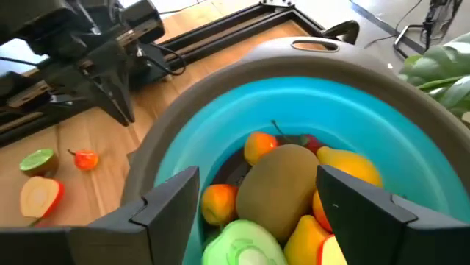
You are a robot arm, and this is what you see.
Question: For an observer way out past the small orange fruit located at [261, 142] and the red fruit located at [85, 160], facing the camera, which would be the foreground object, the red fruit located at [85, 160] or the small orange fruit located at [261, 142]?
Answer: the red fruit

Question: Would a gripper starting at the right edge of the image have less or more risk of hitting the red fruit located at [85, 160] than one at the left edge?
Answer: less

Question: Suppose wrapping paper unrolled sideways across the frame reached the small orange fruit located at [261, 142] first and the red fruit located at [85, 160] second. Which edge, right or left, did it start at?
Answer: right

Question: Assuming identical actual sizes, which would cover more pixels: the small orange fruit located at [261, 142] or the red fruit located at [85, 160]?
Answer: the small orange fruit

